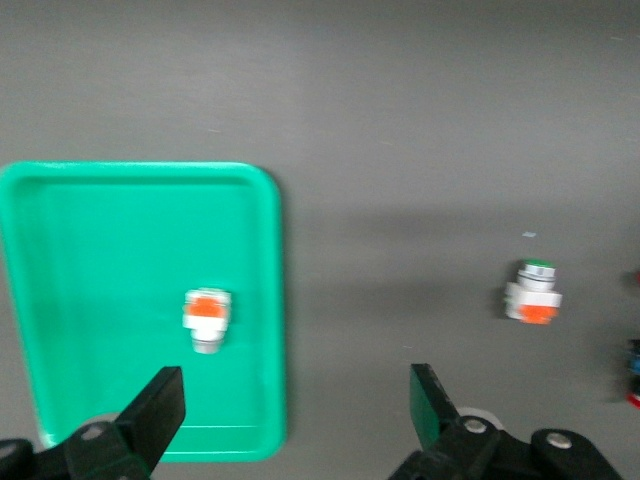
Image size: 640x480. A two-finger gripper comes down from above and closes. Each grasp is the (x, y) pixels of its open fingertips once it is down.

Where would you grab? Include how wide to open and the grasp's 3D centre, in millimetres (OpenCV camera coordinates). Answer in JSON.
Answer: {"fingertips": [[184, 317], [239, 318]], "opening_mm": 58, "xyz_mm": [-118, 78, 413]}

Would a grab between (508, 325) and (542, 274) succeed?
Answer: No

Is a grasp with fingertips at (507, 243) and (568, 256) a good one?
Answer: No

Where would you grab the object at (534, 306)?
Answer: [[517, 324], [552, 254]]

